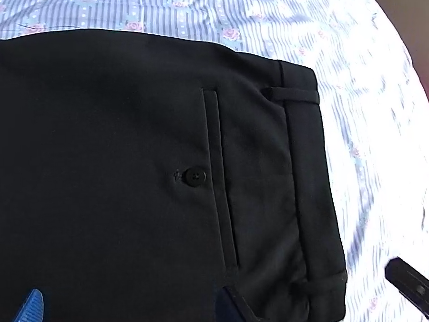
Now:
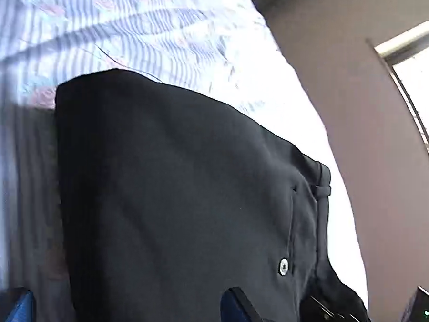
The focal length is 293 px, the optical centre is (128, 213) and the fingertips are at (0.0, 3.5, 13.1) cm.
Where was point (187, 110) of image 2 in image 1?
[31, 52]
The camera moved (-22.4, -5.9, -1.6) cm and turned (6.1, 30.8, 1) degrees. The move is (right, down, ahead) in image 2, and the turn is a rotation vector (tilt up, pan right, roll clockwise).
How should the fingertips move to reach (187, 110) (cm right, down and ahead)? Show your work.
Match in image 1: (31, 52)
Lens distortion: too large to triangulate
Estimated depth ≈ 15.6 cm
Right of the camera ≈ 3.3 cm
Down from the camera ≈ -5.8 cm
From the fingertips = (right, down, depth) - fingertips = (3.3, -5.8, 15.6) - (0.0, 3.5, 13.1) = (3.3, -9.3, 2.5) cm
If I closed now, would that point be between the fingertips? no
